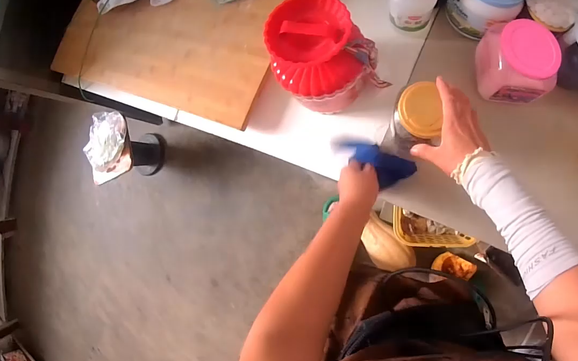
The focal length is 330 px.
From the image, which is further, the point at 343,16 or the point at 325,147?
the point at 325,147

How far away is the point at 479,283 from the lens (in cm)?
107.9

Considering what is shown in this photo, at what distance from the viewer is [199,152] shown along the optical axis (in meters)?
1.505

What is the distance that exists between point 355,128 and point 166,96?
17.10 inches

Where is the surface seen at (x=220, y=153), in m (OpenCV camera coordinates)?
(-0.316, -0.127, 1.490)

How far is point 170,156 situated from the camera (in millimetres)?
1562

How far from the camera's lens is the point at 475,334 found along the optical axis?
1.154 ft

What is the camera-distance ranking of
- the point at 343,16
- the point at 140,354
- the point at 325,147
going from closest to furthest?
the point at 343,16, the point at 325,147, the point at 140,354

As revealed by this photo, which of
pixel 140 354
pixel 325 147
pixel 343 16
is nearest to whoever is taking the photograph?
pixel 343 16

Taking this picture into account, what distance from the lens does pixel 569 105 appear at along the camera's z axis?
0.559m

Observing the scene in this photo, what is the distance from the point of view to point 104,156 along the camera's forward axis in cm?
116.9

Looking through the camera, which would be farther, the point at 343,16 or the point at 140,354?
the point at 140,354

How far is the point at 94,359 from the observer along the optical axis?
1.753 meters

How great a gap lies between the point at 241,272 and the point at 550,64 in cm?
134.9

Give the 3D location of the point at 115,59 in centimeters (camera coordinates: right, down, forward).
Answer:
(-48.5, -33.3, 76.8)

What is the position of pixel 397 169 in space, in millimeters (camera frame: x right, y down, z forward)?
(197, -22, 582)

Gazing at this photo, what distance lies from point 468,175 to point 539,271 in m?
0.152

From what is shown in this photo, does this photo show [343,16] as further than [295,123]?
No

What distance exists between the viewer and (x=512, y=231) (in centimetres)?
31.1

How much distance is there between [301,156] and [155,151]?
115.1 centimetres

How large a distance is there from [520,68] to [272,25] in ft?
1.328

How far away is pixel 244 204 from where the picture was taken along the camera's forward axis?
1.443 metres

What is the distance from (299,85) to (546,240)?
1.373 feet
